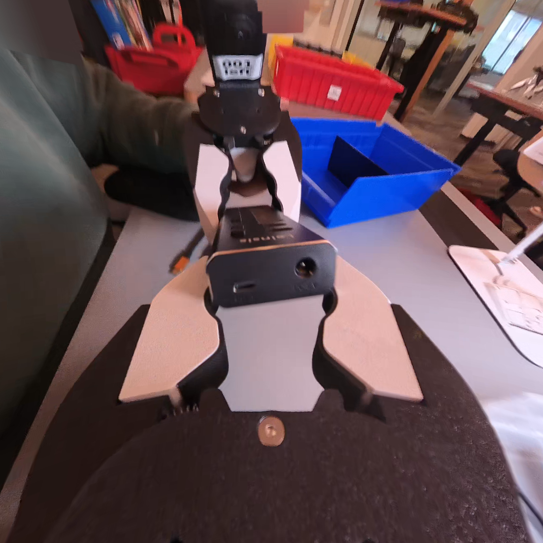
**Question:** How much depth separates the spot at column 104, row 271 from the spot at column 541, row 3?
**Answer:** by 3415 millimetres

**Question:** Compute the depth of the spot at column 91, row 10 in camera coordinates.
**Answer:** Roughly 772 millimetres from the viewpoint.

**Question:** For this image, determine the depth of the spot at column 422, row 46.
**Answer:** Roughly 2759 millimetres from the viewpoint.

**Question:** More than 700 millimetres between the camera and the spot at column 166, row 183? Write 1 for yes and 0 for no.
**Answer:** 0

